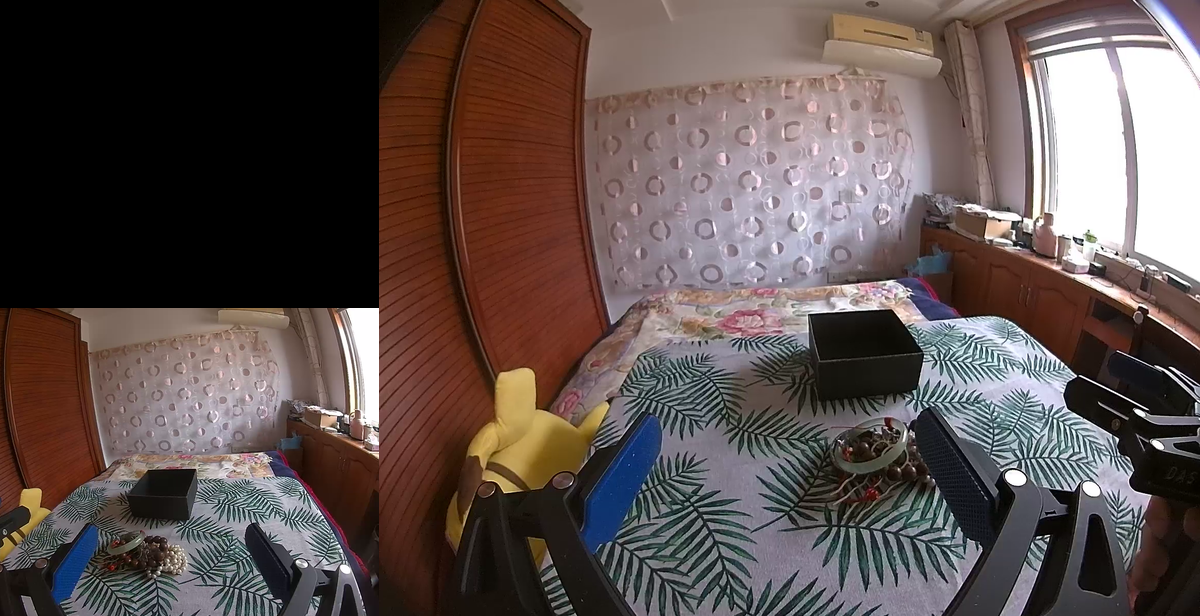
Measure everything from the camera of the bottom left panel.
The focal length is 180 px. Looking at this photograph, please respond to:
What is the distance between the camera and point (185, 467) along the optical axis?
1381mm

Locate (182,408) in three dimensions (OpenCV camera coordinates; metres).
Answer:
(-0.083, -0.645, 2.135)

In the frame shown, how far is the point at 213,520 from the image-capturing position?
0.34 metres

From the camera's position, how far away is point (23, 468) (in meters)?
0.66

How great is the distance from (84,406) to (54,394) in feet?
1.12

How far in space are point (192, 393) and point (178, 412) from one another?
0.28 metres

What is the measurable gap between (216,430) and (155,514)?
1.95 meters

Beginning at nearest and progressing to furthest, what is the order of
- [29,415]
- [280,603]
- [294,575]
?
[294,575] < [280,603] < [29,415]

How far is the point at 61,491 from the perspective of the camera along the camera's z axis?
971 millimetres

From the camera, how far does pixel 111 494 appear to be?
472 mm

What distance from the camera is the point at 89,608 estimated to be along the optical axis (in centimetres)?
15.9

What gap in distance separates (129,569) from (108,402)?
2353mm

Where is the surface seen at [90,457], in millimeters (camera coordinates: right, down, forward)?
(-816, -49, 1328)

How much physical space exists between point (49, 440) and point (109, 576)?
1055mm

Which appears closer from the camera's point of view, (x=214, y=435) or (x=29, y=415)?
(x=29, y=415)

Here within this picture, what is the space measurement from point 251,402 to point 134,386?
145.4 cm

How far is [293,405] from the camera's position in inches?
72.65

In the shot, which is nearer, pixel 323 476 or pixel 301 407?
pixel 323 476

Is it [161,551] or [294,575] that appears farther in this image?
[161,551]

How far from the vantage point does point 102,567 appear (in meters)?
0.24

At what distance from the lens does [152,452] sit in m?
2.35

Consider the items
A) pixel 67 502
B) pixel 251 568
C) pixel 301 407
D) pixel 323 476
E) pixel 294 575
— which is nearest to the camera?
pixel 294 575

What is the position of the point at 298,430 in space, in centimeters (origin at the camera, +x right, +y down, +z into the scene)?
(124.5, -37.9, 177.1)
